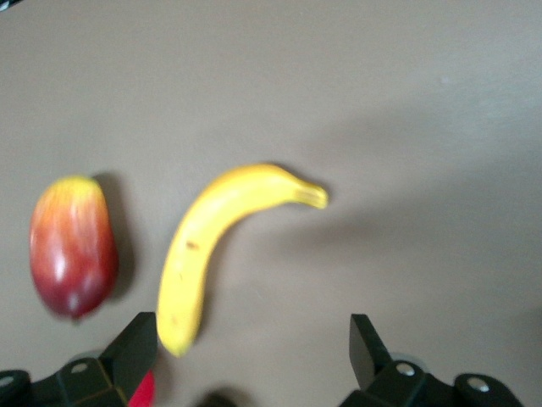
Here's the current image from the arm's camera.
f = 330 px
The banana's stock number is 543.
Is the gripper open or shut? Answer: open
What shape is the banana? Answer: long and curved
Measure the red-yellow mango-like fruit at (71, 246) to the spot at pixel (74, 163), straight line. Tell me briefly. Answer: About 8.9 cm, straight-line.
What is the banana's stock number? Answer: The banana's stock number is 543.
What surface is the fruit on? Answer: The fruit is on a plain, smooth grey surface.
